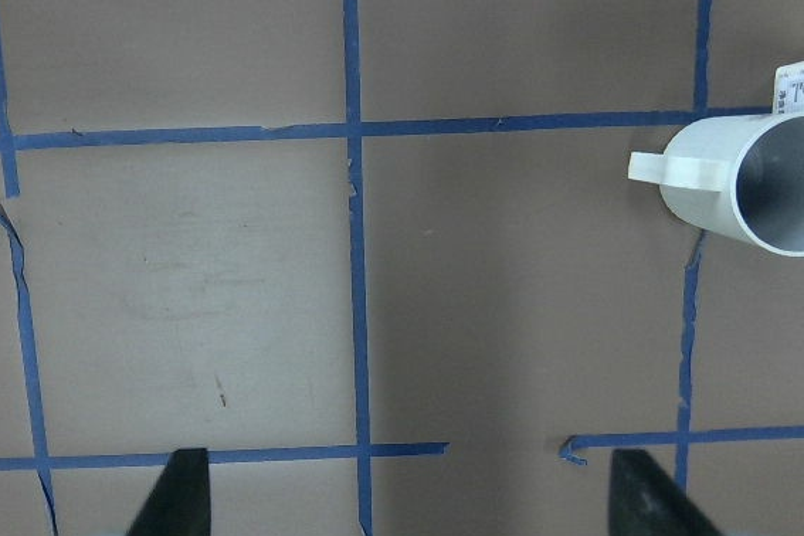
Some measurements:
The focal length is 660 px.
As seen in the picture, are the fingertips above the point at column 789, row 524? Yes.
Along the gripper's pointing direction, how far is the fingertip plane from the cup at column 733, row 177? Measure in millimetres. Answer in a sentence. In the pointing direction, the distance still to close between the jaws and the cup at column 733, row 177 is 211 mm.
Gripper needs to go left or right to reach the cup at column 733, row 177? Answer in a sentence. From the hand's current position, the cup at column 733, row 177 is to the right.
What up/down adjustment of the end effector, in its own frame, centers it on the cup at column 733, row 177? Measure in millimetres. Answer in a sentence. For the arm to point straight at the cup at column 733, row 177, its up/down shift in the gripper's frame is 64 mm up.
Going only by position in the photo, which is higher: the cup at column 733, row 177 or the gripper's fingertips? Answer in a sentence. The cup at column 733, row 177 is higher in the photo.
